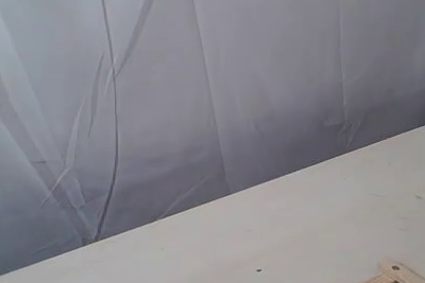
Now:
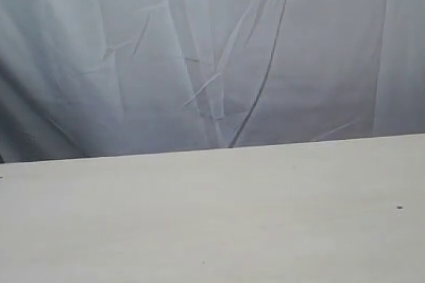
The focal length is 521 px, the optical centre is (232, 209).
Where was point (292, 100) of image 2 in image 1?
[147, 172]
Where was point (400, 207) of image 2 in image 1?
[258, 270]
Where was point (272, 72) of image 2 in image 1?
[121, 153]
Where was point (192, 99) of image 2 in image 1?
[49, 195]
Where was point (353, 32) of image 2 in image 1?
[184, 103]
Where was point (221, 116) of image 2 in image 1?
[83, 203]
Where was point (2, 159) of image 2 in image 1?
out of view
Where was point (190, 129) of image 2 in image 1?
[55, 223]
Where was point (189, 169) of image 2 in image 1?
[62, 278]
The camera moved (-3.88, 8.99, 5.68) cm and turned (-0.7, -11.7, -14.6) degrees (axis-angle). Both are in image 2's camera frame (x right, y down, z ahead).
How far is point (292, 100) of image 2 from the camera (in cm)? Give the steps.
In image 1: (147, 172)
Lens distortion: small
Without the rotation = (147, 172) rotated by (0.7, 11.7, 14.6) degrees = (266, 159)
Shift in y = 159 - 100 = 59 px
Pixels from centre = 159 - 209 = -50 px
Depth = (focal length × move down - pixels from centre × move ahead) / shift = (521 × 8.99 - (-50) × 5.68) / 59 = (4683.79 - (-284)) / 59 = 4967.79 / 59 = 84.2 cm
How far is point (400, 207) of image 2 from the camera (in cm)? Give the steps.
In image 1: (258, 270)
Lens distortion: small
Without the rotation = (258, 270) rotated by (0.7, 11.7, 14.6) degrees = (350, 284)
Shift in y = 284 - 207 = 77 px
Pixels from centre = 284 - 209 = 75 px
Depth = (focal length × move down - pixels from centre × move ahead) / shift = (521 × 8.99 - 75 × 5.68) / 77 = (4683.79 - 426) / 77 = 4257.79 / 77 = 55.3 cm
